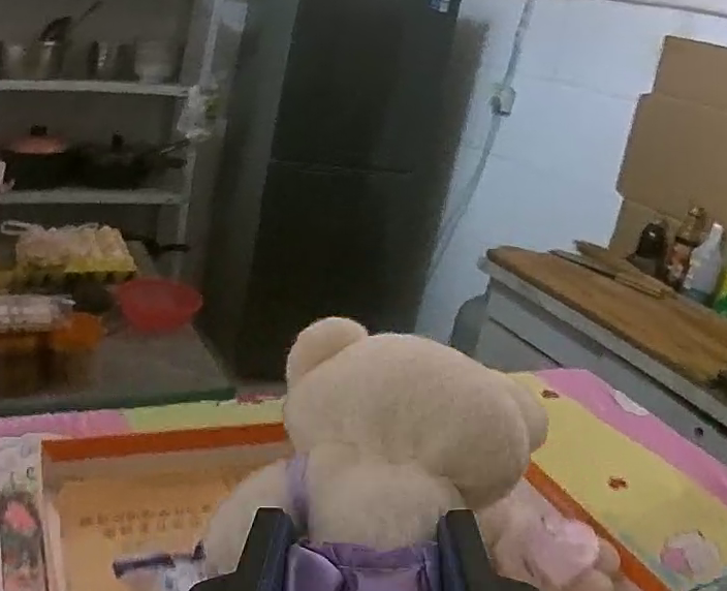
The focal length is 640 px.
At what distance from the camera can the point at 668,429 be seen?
22.13 inches

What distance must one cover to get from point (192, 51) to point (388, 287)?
1120 millimetres

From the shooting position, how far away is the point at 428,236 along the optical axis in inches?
94.64

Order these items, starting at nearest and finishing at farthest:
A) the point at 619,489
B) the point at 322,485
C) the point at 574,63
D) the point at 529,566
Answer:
1. the point at 322,485
2. the point at 529,566
3. the point at 619,489
4. the point at 574,63

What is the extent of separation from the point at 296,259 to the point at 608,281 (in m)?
1.08

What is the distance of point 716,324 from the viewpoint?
1.24 m

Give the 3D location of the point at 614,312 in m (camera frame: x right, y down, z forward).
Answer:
(0.477, 0.026, 1.148)

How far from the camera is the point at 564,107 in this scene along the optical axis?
1873mm

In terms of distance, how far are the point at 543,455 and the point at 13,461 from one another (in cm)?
38.4

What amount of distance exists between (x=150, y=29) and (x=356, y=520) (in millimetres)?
2272

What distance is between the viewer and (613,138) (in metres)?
1.73

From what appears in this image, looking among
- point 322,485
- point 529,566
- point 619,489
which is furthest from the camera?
point 619,489

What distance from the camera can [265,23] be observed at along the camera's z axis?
6.478 feet

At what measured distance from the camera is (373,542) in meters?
0.11

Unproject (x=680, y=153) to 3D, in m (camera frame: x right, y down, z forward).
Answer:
(0.831, -0.393, 1.515)

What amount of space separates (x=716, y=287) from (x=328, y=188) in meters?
1.23

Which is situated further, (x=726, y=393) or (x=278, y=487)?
(x=726, y=393)

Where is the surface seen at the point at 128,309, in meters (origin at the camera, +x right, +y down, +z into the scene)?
(-0.466, 0.021, 1.208)

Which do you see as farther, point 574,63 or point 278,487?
point 574,63

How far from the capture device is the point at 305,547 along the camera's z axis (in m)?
0.11

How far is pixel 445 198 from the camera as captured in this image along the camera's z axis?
7.742ft

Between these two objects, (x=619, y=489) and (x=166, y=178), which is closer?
(x=619, y=489)

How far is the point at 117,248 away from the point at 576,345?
3.475ft
